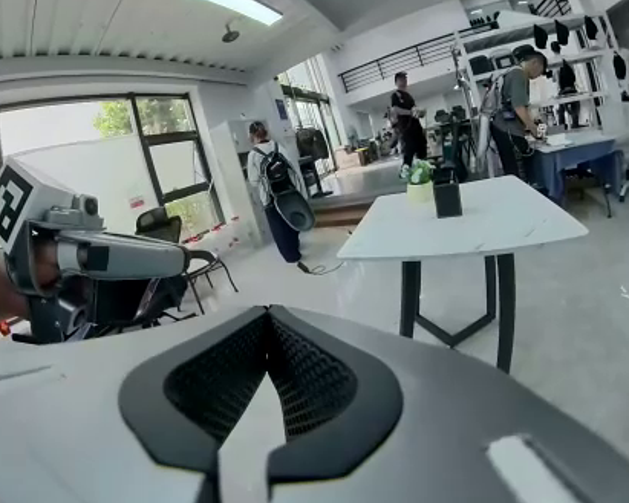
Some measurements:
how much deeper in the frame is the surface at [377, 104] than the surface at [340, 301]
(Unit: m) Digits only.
3.43

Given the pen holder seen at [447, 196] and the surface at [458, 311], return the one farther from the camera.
surface at [458, 311]

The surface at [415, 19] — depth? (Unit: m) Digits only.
4.36

